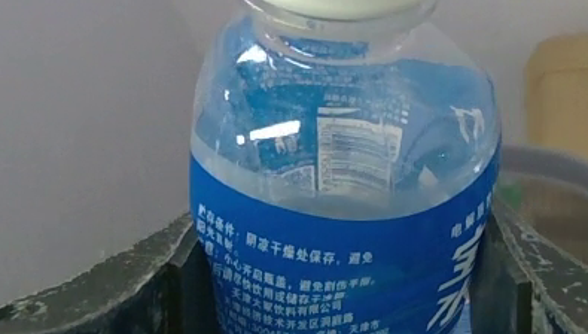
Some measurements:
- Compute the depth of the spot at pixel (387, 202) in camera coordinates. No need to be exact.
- 4 inches
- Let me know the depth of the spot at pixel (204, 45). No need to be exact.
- 27 inches
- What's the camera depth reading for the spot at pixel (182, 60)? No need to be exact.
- 26 inches
